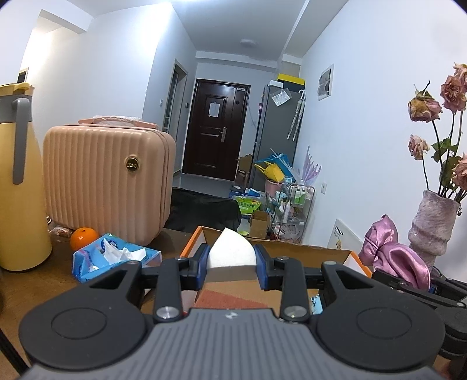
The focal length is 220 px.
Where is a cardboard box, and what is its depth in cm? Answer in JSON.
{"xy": [260, 222], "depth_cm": 209.1}
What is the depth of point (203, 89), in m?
4.257
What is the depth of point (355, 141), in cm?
128.7
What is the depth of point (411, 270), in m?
0.144
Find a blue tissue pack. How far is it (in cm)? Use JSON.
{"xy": [90, 256], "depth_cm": 28.1}
